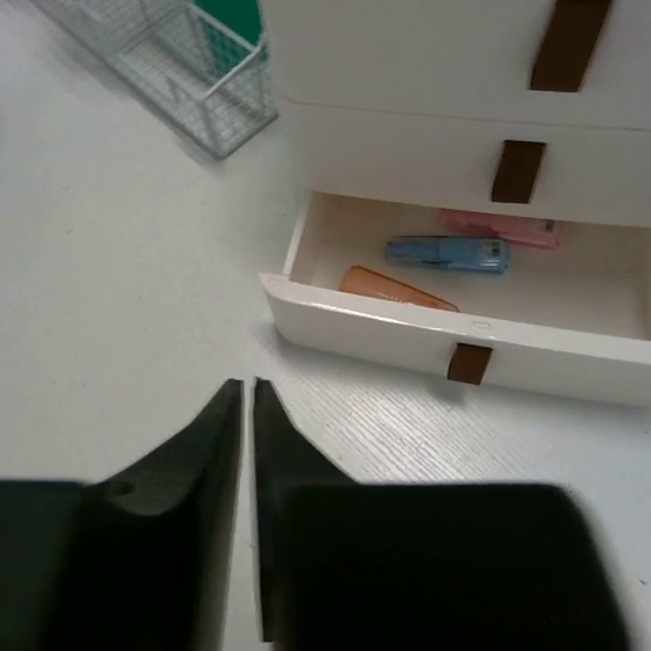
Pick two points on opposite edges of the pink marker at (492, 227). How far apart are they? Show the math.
Real size ≈ 8.0 cm
Opposite edges: (440, 222), (557, 235)
Size in the image = √((557 - 440)² + (235 - 222)²) = 118 px
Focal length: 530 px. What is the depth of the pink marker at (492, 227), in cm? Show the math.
Depth = focal length · real size / size in the image = 530 · 8.0 / 118 = 35.9 cm
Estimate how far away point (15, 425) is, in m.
0.399
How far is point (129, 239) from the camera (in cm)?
44.9
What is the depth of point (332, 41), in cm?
24.0
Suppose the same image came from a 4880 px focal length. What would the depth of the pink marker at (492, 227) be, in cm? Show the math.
Depth = focal length · real size / size in the image = 4880 · 8.0 / 118 = 330.8 cm
